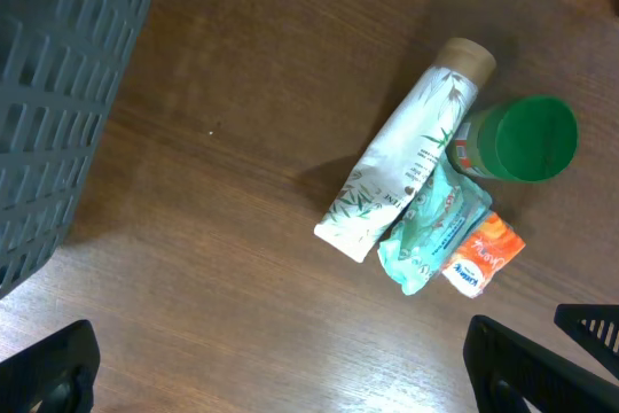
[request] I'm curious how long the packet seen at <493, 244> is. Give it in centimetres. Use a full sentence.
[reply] At full length, the packet seen at <493, 244> measures close to 7.6 cm.
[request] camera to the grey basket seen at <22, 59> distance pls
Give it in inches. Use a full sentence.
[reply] Looking through the camera, the grey basket seen at <22, 59> is about 6.9 in away.
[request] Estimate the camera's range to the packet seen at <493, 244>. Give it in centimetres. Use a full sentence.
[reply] The depth of the packet seen at <493, 244> is 35.0 cm.
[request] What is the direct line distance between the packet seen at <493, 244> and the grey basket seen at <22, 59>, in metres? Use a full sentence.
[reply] The actual distance between the packet seen at <493, 244> and the grey basket seen at <22, 59> is close to 0.382 m.
